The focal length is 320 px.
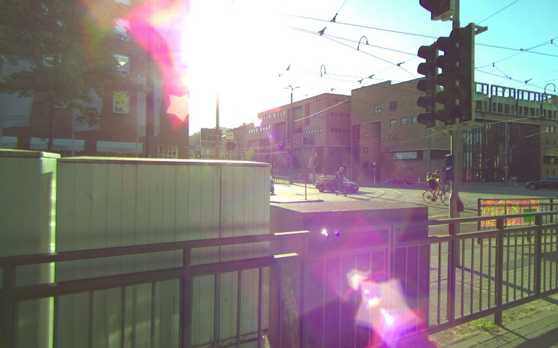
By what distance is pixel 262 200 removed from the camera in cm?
1794

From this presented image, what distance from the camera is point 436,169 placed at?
199ft

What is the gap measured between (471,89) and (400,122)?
66.0 m

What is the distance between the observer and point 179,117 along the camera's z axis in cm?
2771

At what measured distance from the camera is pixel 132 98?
85.8ft

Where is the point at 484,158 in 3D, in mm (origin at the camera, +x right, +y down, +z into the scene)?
(41513, -3083, 62861)

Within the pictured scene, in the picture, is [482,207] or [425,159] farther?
[425,159]

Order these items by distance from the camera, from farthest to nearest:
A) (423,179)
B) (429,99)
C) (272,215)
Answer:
1. (423,179)
2. (272,215)
3. (429,99)

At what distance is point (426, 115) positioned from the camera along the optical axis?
5016 mm

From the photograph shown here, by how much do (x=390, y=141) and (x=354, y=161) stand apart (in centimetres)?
869

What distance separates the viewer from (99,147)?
24.9 metres

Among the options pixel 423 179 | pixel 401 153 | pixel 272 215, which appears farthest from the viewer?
pixel 401 153

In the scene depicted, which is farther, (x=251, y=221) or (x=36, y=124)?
(x=36, y=124)

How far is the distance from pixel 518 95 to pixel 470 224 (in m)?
78.8

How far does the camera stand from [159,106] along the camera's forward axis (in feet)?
88.7

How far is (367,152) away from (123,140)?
5696cm

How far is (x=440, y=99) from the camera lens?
194 inches

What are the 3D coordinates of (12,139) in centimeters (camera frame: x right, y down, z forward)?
(-1799, -228, 2271)

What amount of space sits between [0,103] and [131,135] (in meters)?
8.29

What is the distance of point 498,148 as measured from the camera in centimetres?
5713

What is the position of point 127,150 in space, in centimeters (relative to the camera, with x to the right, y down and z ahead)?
(-1199, -179, 2626)

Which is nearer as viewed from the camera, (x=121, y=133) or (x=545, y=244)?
(x=545, y=244)

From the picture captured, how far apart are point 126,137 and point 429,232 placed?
79.3 feet
